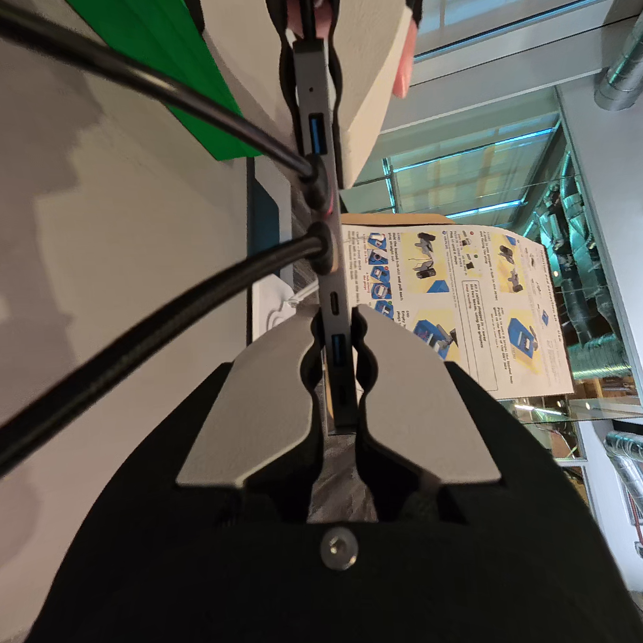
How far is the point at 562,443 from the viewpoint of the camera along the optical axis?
3605 millimetres

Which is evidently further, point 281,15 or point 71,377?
point 281,15

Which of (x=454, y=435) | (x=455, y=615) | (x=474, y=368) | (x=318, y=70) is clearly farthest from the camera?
(x=474, y=368)

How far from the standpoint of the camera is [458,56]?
9.149ft

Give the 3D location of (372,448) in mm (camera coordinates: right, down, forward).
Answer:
(12, 28, 69)

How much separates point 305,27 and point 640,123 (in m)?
3.785

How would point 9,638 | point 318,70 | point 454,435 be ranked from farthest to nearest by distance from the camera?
point 9,638 → point 318,70 → point 454,435

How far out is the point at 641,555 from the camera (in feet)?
8.793

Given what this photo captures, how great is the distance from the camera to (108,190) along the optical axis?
12.31 inches

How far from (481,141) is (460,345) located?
441.9cm

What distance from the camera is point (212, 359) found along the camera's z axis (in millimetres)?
416

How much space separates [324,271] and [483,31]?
3820mm

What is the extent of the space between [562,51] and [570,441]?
3923 millimetres

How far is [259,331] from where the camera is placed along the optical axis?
1.739 feet

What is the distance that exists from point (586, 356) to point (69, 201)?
4.825 meters

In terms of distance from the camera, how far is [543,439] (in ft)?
13.219

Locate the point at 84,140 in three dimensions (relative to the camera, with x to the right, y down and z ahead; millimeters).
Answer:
(-205, -156, 297)

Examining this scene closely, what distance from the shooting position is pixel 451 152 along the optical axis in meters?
4.011

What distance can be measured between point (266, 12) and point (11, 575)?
32.5 centimetres

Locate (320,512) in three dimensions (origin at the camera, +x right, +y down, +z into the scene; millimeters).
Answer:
(4, 1497, 2458)

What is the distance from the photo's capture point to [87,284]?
0.924 ft

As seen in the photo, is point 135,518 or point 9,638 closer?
point 135,518

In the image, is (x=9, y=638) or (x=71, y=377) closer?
(x=71, y=377)
